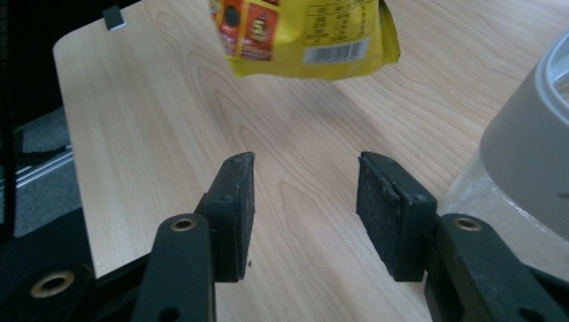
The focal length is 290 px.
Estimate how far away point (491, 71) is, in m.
0.214
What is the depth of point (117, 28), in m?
0.332
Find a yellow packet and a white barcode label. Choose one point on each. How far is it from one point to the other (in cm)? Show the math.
Yellow packet: pixel (326, 39), depth ≈ 13.9 cm
White barcode label: pixel (346, 52), depth ≈ 14.7 cm
Offset in the image plane ≈ 1.2 cm
Depth offset = 14.7 - 13.9 = 0.8 cm
Distance = sqrt(offset in the image plane^2 + depth offset^2) = sqrt(1.2^2 + 0.8^2) = 1.4 cm
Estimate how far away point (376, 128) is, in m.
0.203
